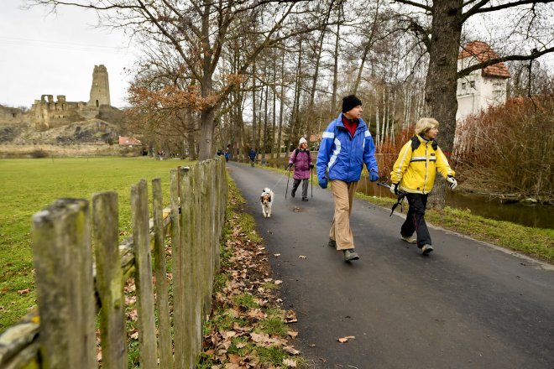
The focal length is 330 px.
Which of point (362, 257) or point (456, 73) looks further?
point (456, 73)

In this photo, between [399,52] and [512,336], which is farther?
[399,52]

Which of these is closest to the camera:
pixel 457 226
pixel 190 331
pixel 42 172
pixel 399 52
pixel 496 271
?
pixel 190 331

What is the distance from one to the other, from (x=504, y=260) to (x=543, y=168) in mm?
10738

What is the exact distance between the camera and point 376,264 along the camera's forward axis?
4984 mm

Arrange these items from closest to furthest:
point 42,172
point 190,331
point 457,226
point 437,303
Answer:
point 190,331 → point 437,303 → point 457,226 → point 42,172

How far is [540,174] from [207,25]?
50.0 feet

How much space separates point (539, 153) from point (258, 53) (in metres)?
13.1

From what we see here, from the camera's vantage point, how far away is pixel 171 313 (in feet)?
12.3

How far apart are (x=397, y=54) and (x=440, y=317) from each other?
13.3 m

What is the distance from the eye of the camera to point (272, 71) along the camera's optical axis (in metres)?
29.5

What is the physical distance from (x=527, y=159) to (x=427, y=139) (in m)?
11.2

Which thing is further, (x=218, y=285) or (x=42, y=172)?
(x=42, y=172)

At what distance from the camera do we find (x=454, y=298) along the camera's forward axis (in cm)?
392

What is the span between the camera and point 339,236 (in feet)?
16.3

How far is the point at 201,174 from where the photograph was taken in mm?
2842

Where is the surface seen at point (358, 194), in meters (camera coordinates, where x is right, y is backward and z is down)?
(3.11, -12.75, 0.37)

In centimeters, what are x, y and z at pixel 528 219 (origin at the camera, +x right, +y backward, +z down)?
(873, -1152, 121)

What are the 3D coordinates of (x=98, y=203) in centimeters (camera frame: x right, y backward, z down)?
(-60, -111, 6)

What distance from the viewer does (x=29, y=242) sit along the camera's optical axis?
6594 millimetres

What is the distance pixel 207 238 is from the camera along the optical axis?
11.1 ft

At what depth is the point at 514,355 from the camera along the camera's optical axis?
2.87m

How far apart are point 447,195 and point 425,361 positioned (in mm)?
15204
